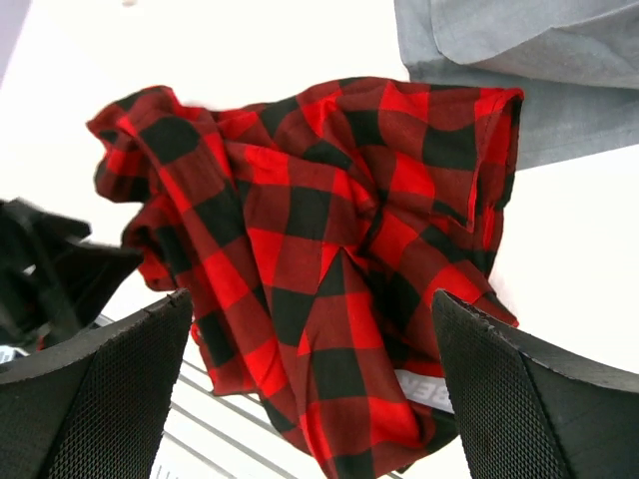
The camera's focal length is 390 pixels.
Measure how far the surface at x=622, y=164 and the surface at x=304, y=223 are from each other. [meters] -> 0.247 meters.
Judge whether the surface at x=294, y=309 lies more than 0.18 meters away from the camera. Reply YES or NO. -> YES.
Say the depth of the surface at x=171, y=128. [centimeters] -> 31.2 centimeters.
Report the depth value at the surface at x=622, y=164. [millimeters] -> 295 millimeters.
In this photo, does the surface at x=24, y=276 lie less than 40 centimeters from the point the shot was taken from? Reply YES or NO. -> YES.
